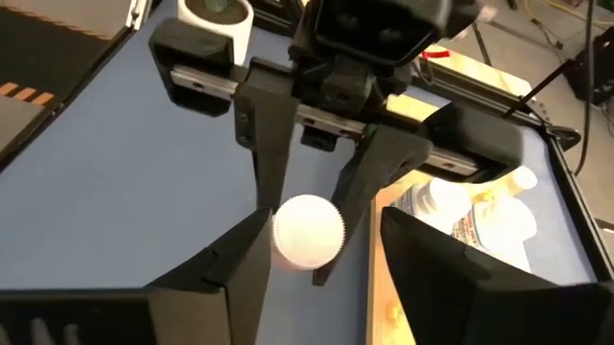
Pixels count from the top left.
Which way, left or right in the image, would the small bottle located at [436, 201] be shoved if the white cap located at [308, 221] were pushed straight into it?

right

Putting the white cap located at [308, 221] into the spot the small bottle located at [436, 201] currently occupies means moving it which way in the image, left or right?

right

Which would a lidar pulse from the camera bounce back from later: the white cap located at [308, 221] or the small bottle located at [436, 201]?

the small bottle

